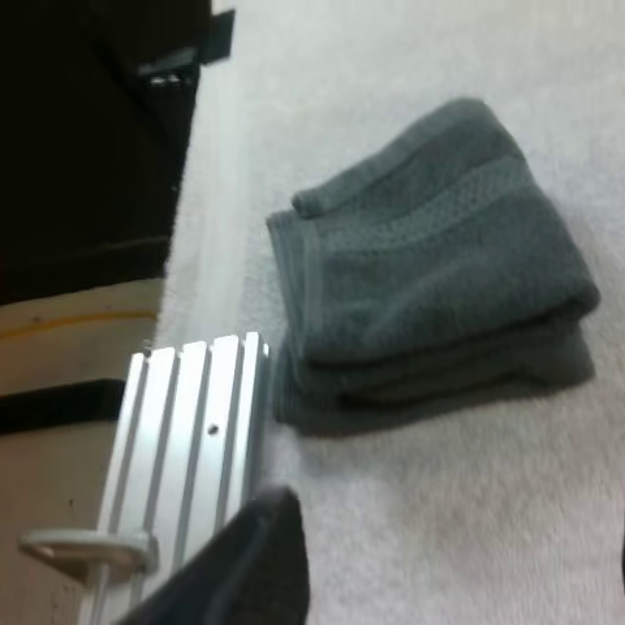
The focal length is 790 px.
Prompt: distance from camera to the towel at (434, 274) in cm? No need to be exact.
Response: About 39 centimetres.

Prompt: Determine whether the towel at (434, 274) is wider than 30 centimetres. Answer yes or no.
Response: No.

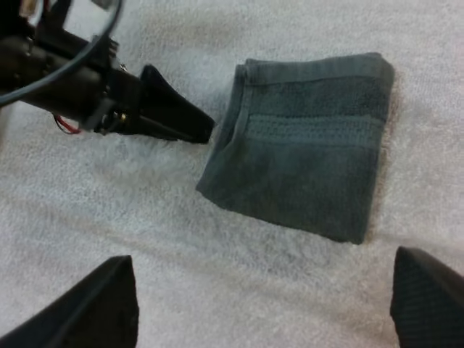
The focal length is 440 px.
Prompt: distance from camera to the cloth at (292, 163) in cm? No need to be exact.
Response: About 35 centimetres.

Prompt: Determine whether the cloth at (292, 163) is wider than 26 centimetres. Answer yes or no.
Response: No.

